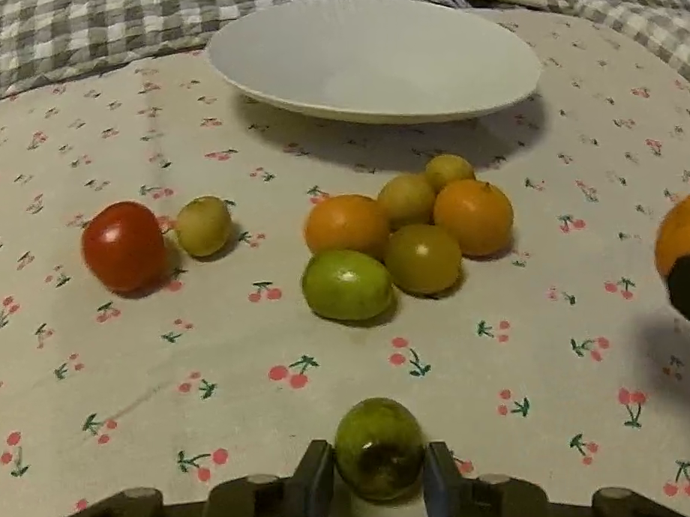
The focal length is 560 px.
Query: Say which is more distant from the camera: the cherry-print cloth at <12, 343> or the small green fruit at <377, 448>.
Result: The cherry-print cloth.
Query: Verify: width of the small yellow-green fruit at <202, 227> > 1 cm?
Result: Yes.
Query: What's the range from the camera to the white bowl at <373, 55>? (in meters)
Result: Roughly 0.38 m.
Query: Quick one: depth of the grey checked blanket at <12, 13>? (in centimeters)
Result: Roughly 35 cm.
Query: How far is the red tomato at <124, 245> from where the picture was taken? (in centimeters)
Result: Roughly 21 cm.
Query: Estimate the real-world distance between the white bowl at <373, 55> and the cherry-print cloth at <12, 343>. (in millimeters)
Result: Roughly 314 mm.
